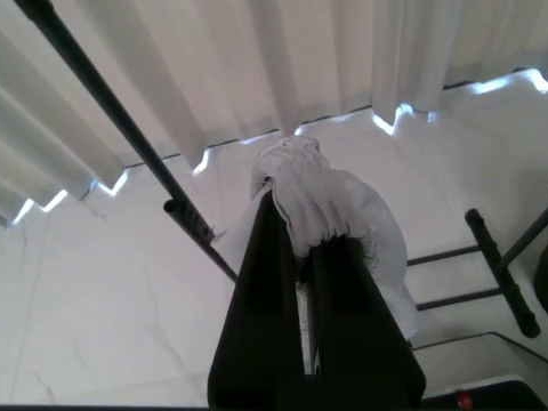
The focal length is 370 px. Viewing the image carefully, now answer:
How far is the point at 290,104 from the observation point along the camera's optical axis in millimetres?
1413

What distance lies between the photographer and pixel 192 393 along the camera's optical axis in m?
1.140

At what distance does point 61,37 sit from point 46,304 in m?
1.361

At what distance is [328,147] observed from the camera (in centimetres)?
147.6

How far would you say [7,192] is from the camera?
5.040 feet

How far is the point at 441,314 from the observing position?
111.7 cm

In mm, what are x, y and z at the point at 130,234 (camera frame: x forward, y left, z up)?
(1474, 576, -118)

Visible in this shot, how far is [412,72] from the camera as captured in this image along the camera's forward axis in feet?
4.408

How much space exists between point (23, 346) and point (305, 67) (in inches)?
57.08

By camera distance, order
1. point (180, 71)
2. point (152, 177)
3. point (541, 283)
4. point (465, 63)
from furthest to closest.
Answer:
1. point (152, 177)
2. point (465, 63)
3. point (180, 71)
4. point (541, 283)

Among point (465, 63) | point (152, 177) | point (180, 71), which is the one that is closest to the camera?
point (180, 71)

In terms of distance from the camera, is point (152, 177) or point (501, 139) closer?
point (501, 139)

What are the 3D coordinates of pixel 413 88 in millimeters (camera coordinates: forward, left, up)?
(1409, -528, 441)

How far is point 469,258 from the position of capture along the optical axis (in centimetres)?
117.9

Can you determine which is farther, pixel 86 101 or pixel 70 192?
pixel 70 192

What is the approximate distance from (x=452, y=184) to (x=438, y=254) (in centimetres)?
27.9

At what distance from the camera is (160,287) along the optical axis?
4.394 ft

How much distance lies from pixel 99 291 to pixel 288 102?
39.84 inches

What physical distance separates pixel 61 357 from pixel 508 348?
137.1 centimetres

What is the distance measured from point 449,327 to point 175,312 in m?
0.878

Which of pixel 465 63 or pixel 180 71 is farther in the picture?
pixel 465 63

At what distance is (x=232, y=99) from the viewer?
4.556 feet

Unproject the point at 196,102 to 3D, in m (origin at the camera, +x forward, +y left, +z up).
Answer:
(1.385, 0.288, 0.389)
